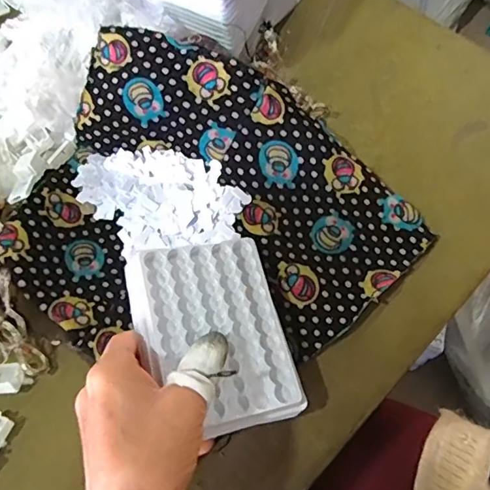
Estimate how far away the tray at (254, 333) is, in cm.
33.1
